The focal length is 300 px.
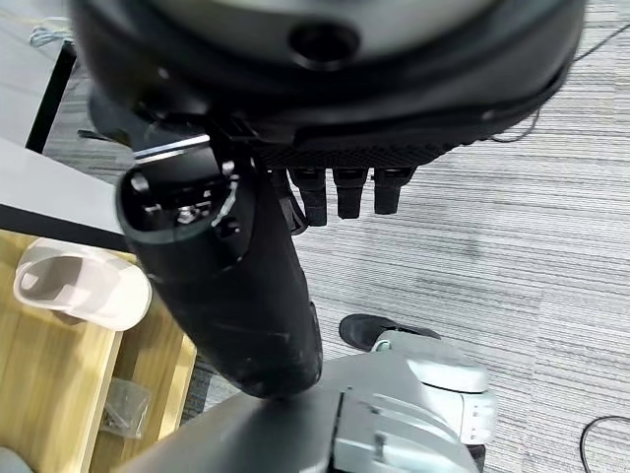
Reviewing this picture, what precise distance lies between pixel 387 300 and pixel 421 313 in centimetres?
7.0

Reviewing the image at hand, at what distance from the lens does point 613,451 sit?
1.556ft

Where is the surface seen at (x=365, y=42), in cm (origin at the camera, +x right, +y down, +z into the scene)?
(0.8, -3.1, 4.5)

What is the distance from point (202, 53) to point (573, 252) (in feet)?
2.276

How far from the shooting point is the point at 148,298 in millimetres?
421

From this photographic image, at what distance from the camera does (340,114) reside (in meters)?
0.055

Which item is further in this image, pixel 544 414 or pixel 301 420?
pixel 544 414

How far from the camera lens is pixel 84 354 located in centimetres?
43.4

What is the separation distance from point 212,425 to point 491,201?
2.111ft

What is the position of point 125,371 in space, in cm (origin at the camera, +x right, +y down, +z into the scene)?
(-39.7, 26.6, 62.9)

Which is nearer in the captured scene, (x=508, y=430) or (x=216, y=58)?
(x=216, y=58)

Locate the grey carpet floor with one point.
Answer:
(512, 227)

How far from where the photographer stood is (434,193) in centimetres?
62.2

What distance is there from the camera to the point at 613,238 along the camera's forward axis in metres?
0.523

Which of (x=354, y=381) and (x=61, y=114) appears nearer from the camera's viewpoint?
(x=354, y=381)

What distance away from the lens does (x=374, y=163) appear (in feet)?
0.246

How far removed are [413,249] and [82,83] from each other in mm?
1242

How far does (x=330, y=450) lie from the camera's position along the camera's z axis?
0.083m
